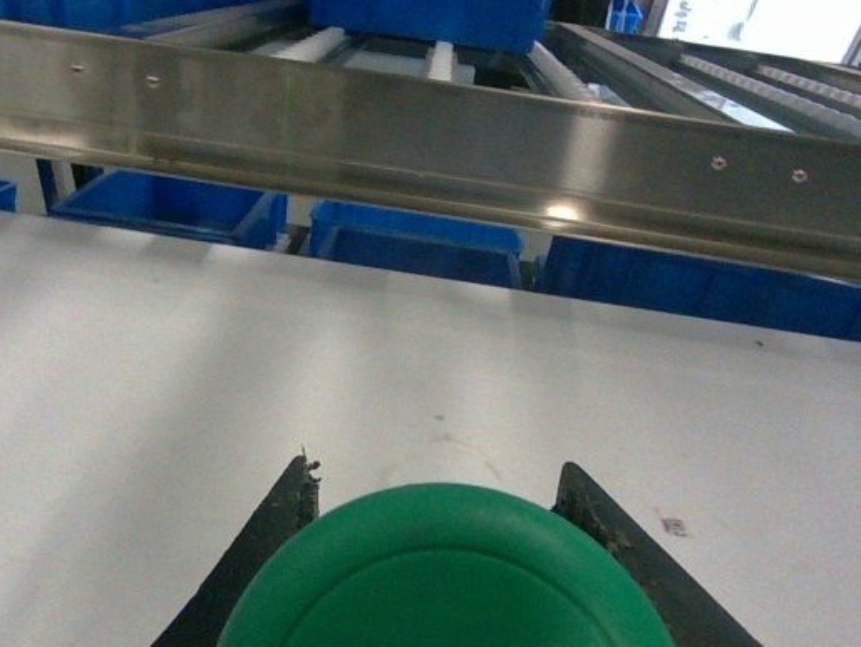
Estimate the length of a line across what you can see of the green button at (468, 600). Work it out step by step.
Physical size ≈ 4.3 cm
Endpoints: (238, 600), (649, 600)
Size in the image = 649 − 238 = 411 px
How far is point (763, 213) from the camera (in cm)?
50.0
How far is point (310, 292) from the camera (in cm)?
56.3
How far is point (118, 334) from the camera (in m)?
0.49
